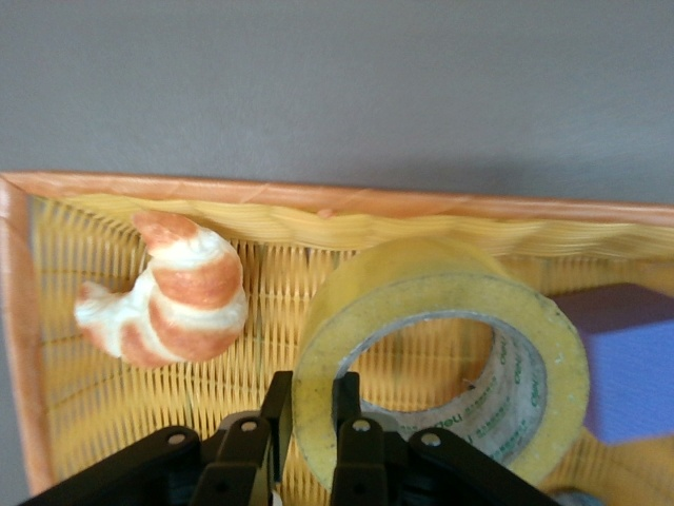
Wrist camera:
Q1. Which one is deeper in the image, the point at (628, 102) or the point at (345, 362)?
A1. The point at (628, 102)

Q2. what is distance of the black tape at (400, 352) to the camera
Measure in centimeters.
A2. Not in this picture

Q3. Point to the tape.
A3. (443, 279)

